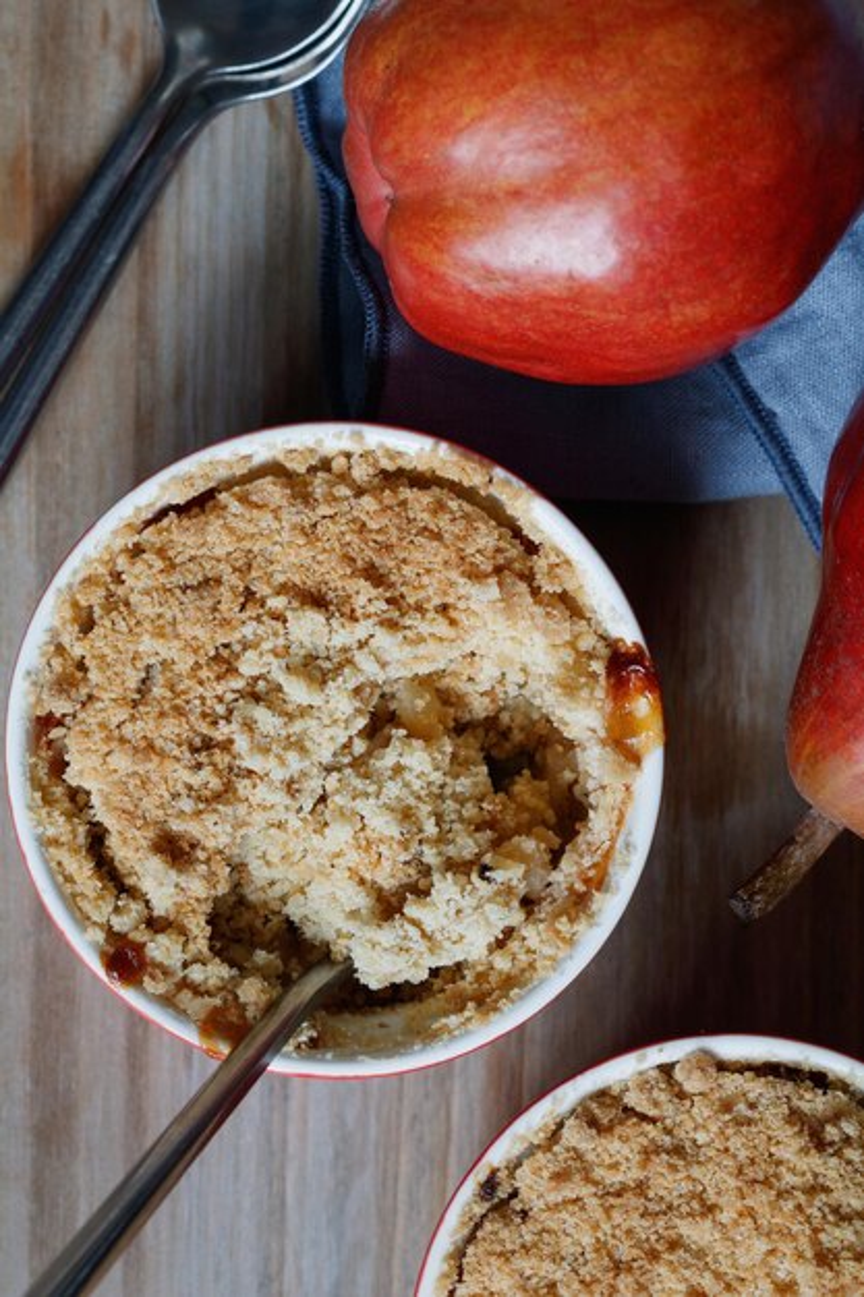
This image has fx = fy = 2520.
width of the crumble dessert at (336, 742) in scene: 3.5 inches
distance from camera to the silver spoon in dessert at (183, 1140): 13.8 inches
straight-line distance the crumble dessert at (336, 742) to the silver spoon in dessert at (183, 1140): 2.5 inches
